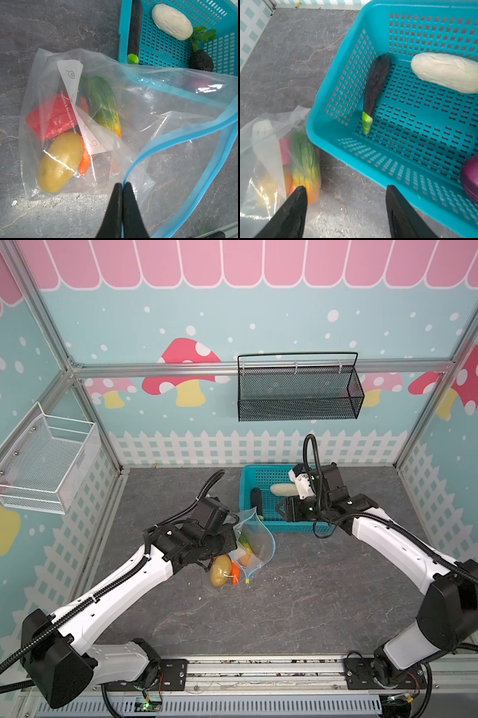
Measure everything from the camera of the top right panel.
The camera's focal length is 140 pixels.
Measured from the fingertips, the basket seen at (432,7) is 27 cm away.
